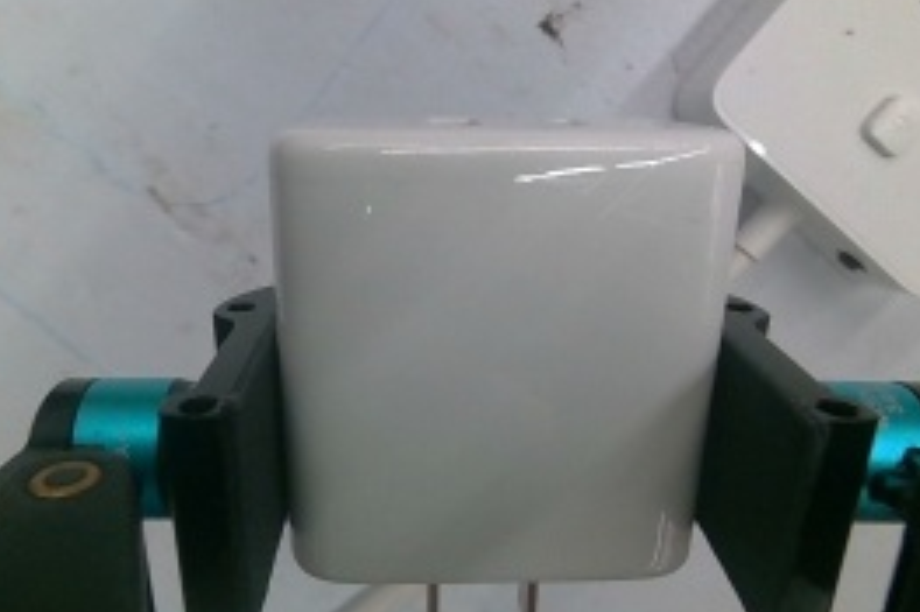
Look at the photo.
### How wide is the small white plug adapter located at 501,257, for grasping purposes, in inches?
1.9in

### At what distance from the camera does the small white plug adapter located at 501,257 appear, in inches?
3.2in

